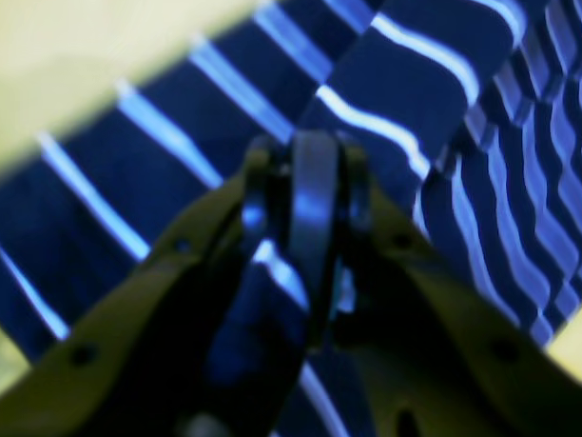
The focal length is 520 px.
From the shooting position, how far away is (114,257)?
18.0cm

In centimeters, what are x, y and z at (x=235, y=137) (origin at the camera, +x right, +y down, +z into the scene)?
(-2.1, -3.1, 19.4)

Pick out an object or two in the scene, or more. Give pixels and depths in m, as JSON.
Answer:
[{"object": "T-shirt", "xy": [530, 88], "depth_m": 0.265}]

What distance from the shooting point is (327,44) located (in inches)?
8.08

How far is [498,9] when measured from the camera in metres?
0.217

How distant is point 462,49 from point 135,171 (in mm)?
138

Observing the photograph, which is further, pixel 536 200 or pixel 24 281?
pixel 536 200

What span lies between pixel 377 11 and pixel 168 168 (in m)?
0.109

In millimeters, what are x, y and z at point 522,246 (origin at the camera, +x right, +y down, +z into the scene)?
(126, 15, 280)

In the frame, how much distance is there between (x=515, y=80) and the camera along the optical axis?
0.259m

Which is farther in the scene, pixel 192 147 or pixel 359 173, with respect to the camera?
pixel 192 147

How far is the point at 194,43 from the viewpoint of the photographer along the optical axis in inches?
7.13

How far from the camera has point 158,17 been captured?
0.570 feet

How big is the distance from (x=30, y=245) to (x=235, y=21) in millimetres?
104

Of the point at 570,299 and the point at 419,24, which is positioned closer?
the point at 419,24

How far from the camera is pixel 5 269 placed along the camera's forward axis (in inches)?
6.51

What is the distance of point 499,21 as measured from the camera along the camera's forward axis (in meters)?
0.217

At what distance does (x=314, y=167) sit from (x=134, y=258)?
10.5cm
